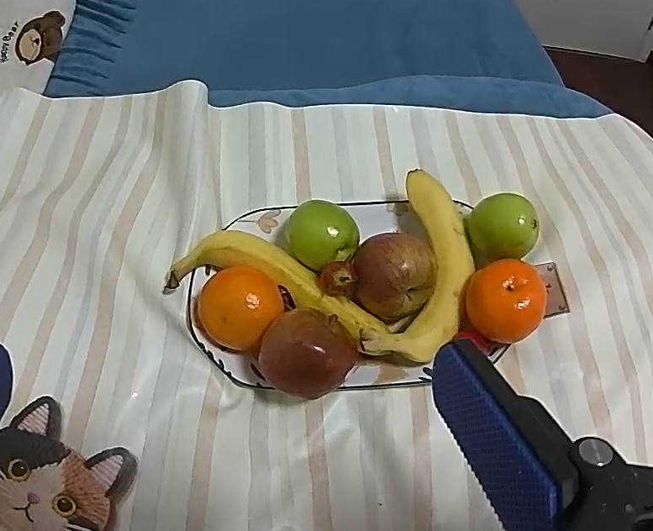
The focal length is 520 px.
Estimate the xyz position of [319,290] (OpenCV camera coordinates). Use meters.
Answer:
(-0.005, 0.018, 0.386)

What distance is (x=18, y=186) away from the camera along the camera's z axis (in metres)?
0.424

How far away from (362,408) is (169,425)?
0.451ft

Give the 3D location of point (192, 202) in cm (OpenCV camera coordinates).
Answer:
(-11.2, -5.2, 42.0)

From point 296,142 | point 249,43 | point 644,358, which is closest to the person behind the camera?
point 644,358

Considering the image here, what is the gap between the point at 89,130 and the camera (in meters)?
0.459

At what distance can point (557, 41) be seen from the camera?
6.176 ft

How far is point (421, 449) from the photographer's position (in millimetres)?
351

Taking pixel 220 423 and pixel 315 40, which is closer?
pixel 220 423

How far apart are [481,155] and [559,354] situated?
0.210m

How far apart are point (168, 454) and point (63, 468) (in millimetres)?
73

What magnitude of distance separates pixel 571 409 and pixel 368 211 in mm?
234

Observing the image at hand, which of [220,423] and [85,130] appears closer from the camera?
[220,423]

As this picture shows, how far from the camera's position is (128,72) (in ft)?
3.121

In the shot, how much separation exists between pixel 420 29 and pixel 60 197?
3.121ft

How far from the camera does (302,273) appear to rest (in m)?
0.394

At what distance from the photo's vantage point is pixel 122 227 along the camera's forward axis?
40.0 cm

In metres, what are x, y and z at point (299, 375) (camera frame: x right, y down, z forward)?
(-0.016, 0.071, 0.328)

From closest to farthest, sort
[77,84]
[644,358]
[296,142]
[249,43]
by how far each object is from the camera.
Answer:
[644,358]
[296,142]
[77,84]
[249,43]

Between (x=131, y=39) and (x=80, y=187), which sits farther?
(x=131, y=39)

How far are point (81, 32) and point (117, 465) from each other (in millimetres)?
1038

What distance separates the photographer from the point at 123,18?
1.035 metres

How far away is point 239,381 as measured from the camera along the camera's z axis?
36.9 cm
